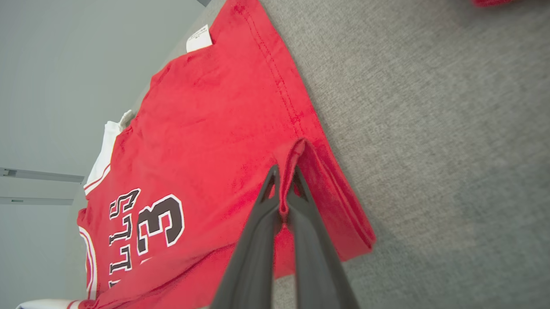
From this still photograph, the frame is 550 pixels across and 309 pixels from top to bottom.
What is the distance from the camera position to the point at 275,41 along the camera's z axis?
144 millimetres

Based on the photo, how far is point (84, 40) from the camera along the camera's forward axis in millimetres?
481

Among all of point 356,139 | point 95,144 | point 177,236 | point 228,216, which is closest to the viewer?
point 356,139

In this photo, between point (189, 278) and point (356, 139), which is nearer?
point (356, 139)

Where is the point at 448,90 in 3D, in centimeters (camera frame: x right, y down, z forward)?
(7.3, -2.7, 8.7)

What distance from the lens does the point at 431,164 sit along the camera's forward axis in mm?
88

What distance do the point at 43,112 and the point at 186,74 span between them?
730 mm

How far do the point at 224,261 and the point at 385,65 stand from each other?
0.149 metres

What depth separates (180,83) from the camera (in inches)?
8.00

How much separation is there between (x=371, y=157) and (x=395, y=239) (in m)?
0.037

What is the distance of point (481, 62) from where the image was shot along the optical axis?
82 millimetres

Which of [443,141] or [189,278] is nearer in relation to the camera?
[443,141]

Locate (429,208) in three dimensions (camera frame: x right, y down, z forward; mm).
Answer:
(63, 22, 87)

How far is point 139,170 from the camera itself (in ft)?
0.761

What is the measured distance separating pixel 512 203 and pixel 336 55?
101 millimetres

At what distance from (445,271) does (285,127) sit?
0.324 ft

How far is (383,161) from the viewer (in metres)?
0.098

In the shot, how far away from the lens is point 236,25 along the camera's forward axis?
17.5 cm

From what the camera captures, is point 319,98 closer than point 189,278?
Yes

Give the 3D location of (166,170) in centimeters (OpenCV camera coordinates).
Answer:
(-9.8, 1.5, 19.3)

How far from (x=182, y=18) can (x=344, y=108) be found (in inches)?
22.07

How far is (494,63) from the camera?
0.260ft

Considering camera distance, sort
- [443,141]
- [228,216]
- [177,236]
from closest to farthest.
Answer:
[443,141] < [228,216] < [177,236]
